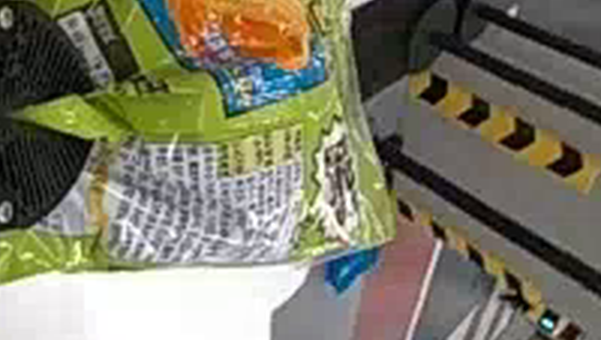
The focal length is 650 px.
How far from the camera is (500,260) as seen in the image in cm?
275.2

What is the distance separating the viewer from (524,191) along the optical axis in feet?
8.175

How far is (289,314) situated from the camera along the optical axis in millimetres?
3008

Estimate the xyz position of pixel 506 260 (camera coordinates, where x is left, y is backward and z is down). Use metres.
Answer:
(-0.844, -2.730, 0.366)

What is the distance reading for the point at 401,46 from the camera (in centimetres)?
243.8

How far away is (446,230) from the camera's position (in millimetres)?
2884

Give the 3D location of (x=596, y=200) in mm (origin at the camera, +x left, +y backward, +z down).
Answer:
(-1034, -2306, 102)

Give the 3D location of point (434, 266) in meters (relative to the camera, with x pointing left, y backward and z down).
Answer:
(-0.929, -4.630, 0.662)

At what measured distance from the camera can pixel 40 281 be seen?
19.56 inches

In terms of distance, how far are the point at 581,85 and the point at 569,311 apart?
0.944 metres

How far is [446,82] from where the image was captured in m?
2.592

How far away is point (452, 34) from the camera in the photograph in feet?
8.951

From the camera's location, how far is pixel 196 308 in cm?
69.5
